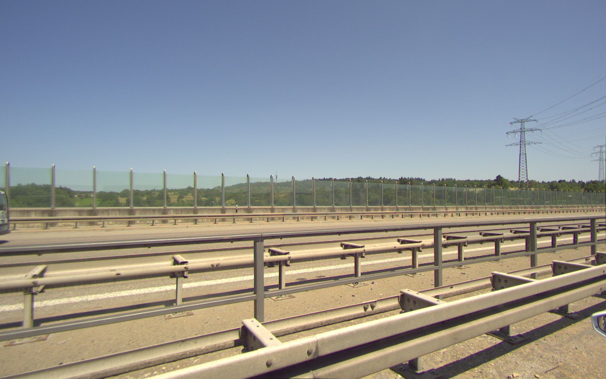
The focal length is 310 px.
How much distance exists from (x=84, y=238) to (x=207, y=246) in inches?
251

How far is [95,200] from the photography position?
1932 cm

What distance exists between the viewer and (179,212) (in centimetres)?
2160

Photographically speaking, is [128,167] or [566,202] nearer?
[128,167]

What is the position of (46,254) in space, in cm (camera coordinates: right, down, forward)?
(-705, 164, 846)

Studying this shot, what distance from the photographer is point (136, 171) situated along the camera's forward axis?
803 inches

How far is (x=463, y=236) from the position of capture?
6.77 metres

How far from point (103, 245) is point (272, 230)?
7.48m

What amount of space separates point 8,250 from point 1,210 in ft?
7.90

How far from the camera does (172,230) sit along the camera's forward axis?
16150 millimetres

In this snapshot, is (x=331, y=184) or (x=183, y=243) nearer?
(x=183, y=243)

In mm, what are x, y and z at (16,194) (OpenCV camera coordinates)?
(-7320, 63, 7879)

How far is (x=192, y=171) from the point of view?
2239cm

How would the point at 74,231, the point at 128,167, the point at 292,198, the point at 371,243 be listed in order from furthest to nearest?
the point at 292,198 > the point at 128,167 > the point at 74,231 > the point at 371,243

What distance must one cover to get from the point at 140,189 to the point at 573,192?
220 ft

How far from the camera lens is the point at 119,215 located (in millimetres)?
18755

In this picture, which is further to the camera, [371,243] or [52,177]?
[52,177]

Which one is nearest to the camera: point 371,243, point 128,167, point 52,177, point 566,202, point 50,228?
point 371,243

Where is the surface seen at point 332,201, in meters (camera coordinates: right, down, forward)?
(2.48, 0.84, 28.29)

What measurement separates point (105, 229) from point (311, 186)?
15.4m

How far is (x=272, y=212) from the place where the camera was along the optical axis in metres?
24.0

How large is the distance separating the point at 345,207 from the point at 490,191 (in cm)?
2431

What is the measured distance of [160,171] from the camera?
2112 centimetres
